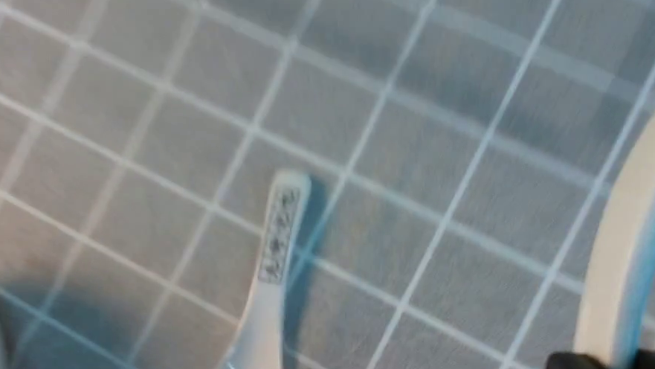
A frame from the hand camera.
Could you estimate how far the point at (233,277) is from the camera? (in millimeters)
About 262 mm from the camera.
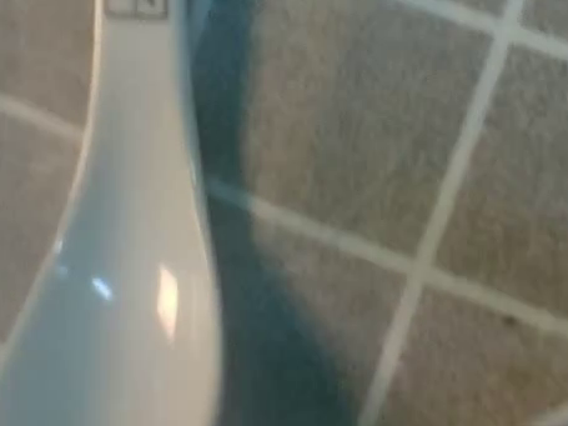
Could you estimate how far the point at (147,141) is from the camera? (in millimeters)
About 169 mm from the camera.
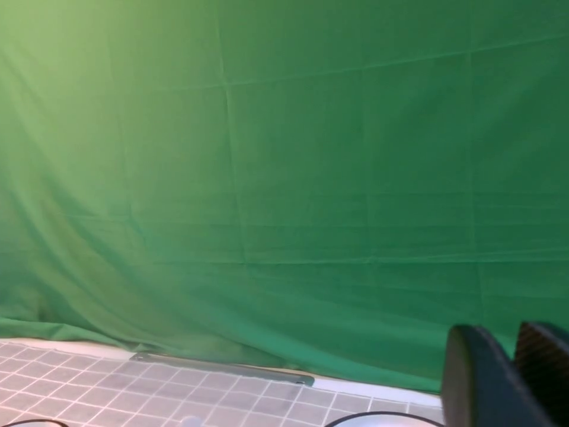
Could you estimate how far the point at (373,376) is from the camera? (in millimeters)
About 742 mm from the camera.
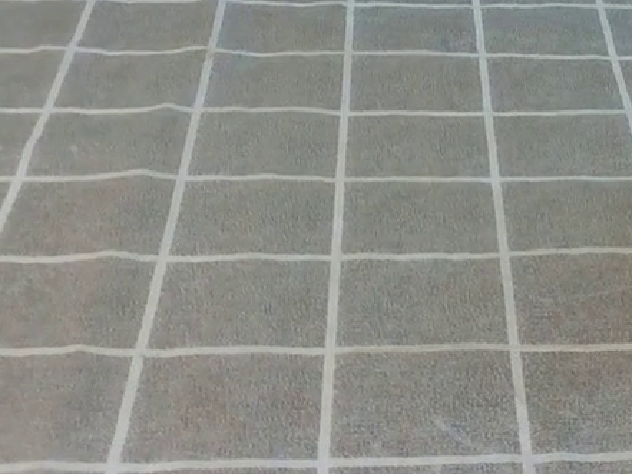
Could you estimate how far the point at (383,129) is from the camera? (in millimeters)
About 425 mm from the camera.
